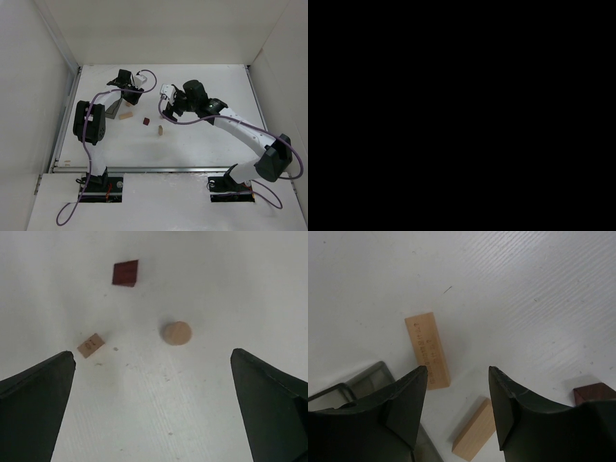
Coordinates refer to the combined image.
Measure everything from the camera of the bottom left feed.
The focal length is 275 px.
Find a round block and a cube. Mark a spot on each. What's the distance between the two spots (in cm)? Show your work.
Round block: at (176, 333), depth ≈ 33.7 cm
Cube: at (125, 272), depth ≈ 34.7 cm
Difference in the image plane ≈ 9.9 cm
Depth difference = 34.7 - 33.7 = 1.0 cm
Distance = √(difference in the image plane² + depth difference²) = √(9.9² + 1.0²) = 10.0 cm
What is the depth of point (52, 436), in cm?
12.0
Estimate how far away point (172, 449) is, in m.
0.347
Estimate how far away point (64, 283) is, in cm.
34.4
